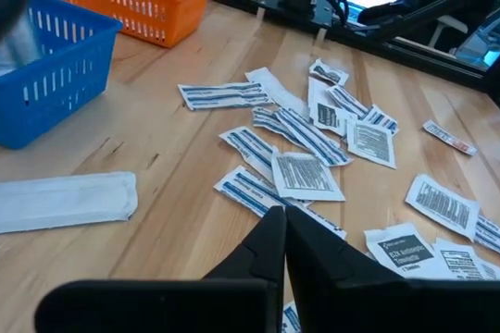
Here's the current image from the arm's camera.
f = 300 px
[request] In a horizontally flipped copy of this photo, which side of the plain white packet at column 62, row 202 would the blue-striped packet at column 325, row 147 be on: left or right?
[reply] left
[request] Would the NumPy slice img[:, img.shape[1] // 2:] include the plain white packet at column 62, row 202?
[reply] no
